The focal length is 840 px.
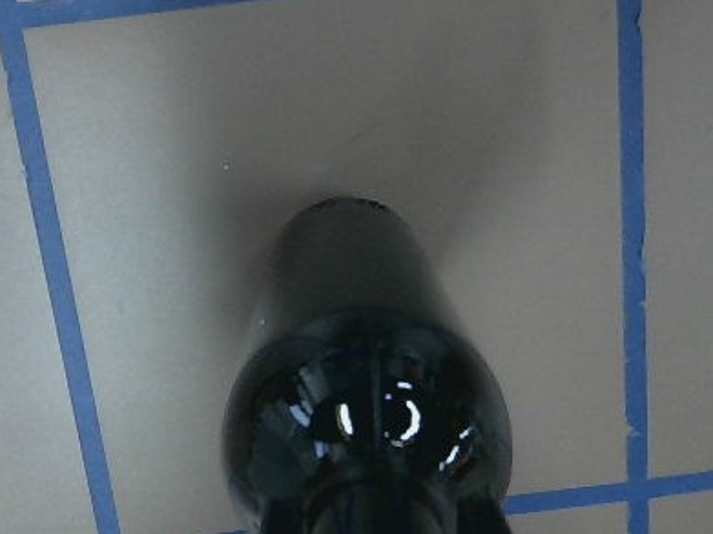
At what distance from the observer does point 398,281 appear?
0.752ft

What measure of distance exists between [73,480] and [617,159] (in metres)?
0.272

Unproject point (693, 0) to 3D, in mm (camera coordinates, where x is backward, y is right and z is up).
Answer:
(-335, 132, 105)

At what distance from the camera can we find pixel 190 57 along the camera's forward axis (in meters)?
0.325

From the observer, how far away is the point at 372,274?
0.231 metres

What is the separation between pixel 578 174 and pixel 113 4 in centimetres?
19.8

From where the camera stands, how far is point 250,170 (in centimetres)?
34.0

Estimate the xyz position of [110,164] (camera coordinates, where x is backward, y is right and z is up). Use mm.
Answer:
(-335, -99, 41)

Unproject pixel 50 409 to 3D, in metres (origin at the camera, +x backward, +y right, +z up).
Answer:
(-0.362, -0.133, -0.062)

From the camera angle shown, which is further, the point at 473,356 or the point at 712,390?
the point at 712,390

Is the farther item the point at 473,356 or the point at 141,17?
the point at 141,17

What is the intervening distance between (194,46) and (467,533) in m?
0.236

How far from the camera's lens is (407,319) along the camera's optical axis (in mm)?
198

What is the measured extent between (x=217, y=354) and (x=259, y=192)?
7.3 cm

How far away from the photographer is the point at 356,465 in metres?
0.171

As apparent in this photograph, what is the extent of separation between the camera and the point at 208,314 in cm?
35.6

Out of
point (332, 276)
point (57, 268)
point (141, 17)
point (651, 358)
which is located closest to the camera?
point (332, 276)

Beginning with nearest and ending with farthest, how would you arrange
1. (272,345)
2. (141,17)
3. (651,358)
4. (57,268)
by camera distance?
(272,345) → (141,17) → (57,268) → (651,358)

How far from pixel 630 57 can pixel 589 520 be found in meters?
0.209

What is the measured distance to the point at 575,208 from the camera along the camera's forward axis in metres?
0.355

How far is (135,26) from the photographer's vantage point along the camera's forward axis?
1.051ft

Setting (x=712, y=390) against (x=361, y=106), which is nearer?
(x=361, y=106)

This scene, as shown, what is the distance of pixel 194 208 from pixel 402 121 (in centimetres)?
9.2
